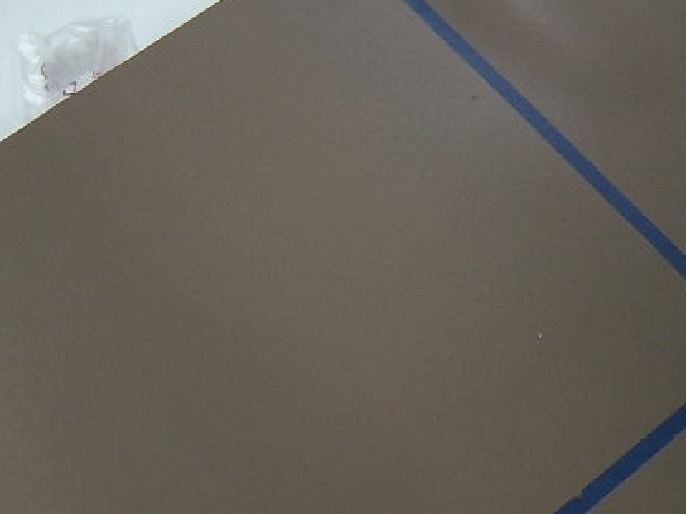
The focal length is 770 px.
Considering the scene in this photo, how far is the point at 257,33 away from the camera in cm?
53.6

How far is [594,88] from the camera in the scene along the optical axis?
1.612ft

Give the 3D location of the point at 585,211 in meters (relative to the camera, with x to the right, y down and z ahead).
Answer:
(0.146, -0.027, 0.459)

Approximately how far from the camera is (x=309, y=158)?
0.494 metres

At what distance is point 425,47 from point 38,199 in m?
0.269

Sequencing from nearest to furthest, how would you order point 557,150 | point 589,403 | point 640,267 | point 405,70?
point 589,403 < point 640,267 < point 557,150 < point 405,70

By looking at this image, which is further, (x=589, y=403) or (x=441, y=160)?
(x=441, y=160)

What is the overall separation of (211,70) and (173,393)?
0.220 meters

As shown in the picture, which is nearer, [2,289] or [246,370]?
[246,370]

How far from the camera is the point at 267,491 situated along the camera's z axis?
16.35 inches

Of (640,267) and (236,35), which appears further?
(236,35)

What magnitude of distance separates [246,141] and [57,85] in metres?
0.244

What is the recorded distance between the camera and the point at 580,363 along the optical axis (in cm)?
42.3

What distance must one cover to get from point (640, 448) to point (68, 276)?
0.349 metres

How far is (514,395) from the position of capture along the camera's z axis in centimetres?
42.0

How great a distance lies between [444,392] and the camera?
425 mm

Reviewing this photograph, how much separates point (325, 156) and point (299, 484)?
20.4 centimetres

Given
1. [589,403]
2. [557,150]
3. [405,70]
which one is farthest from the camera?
[405,70]

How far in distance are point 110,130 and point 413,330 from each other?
243 millimetres

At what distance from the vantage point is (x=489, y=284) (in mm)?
447

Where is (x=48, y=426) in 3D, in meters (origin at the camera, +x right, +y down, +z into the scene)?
(-0.169, 0.098, 0.444)

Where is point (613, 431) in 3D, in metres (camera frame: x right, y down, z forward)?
(0.147, 0.095, 0.406)

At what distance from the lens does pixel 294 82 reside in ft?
1.697
